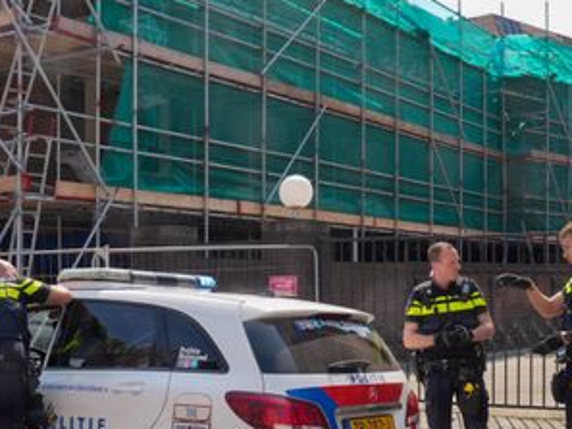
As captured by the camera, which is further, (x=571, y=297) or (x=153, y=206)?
(x=153, y=206)

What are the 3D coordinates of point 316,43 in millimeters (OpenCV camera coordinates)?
(580, -3278, 19853)

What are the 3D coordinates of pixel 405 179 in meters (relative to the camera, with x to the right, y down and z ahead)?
(2.67, -0.76, 23.07)

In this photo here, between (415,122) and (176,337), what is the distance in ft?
61.6

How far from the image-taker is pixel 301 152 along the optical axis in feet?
65.2

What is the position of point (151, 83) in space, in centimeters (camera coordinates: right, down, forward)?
(-216, -208, 1634)

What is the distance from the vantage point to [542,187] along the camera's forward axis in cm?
2860

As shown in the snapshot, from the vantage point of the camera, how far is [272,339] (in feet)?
18.5

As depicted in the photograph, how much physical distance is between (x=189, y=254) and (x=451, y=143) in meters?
13.8

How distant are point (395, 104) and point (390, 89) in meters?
1.06

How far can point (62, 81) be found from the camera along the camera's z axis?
17.5 meters

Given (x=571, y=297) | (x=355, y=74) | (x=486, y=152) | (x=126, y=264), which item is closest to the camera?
(x=571, y=297)

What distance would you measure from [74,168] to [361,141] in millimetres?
7217

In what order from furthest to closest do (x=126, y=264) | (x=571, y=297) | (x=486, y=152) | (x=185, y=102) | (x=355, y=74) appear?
(x=486, y=152), (x=355, y=74), (x=185, y=102), (x=126, y=264), (x=571, y=297)

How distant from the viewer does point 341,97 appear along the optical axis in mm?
21230

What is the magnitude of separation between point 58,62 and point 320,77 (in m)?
6.03

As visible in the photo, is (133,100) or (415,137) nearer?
(133,100)

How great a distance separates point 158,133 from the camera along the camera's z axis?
16.5 meters

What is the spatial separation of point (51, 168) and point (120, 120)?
1500 mm

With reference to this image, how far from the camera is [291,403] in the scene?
5.37m

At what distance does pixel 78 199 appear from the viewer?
14.7 m

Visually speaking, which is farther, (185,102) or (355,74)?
(355,74)

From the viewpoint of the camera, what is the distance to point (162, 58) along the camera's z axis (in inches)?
639
